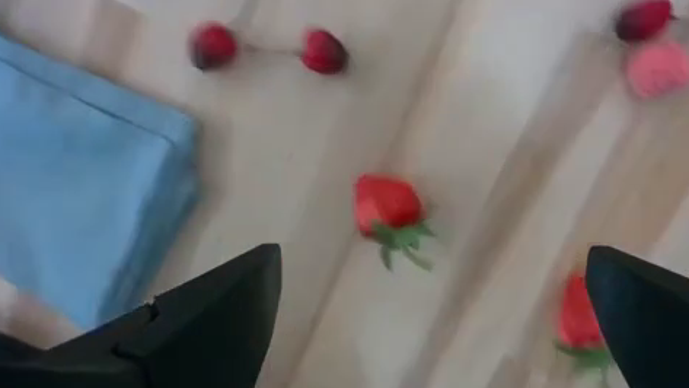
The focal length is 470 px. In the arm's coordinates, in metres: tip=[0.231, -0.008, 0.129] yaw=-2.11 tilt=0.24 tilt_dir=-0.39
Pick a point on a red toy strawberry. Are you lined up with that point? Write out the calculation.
Red toy strawberry: pixel (386, 202)
Where the gripper would land: (423, 191)
Error right in the image: about -0.018 m
Error up in the image: about -0.001 m
Image right, in the arm's axes = (cos(yaw), sin(yaw)) = (cos(-2.11), sin(-2.11)) = (-0.513, -0.858)
Image up, in the arm's axes = (-sin(yaw), cos(yaw)) = (0.858, -0.513)
Move = error right * image right + error up * image up = -0.018 * (-0.513, -0.858) + (-0.001) * (0.858, -0.513) = (0.008, 0.016) m
New position = tip + move = (0.231, -0.008) + (0.008, 0.016) = (0.239, 0.008) m
Distance to move = sqrt(0.008^2 + 0.016^2) = 0.018 m
Lined up (within 0.02 m)? 0.018 < 0.02, so yes
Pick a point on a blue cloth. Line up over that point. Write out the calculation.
Blue cloth: pixel (60, 184)
Where the gripper would land: (423, 191)
Error right in the image: about -0.188 m
Error up in the image: about 0.004 m
Image right, in the arm's axes = (cos(yaw), sin(yaw)) = (cos(-2.11), sin(-2.11)) = (-0.513, -0.858)
Image up, in the arm's axes = (-sin(yaw), cos(yaw)) = (0.858, -0.513)
Move = error right * image right + error up * image up = -0.188 * (-0.513, -0.858) + 0.004 * (0.858, -0.513) = (0.100, 0.159) m
New position = tip + move = (0.231, -0.008) + (0.100, 0.159) = (0.331, 0.151) m
Distance to move = sqrt(0.100^2 + 0.159^2) = 0.188 m
Lined up already (within 0.02 m)? 0.188 >= 0.02, so no
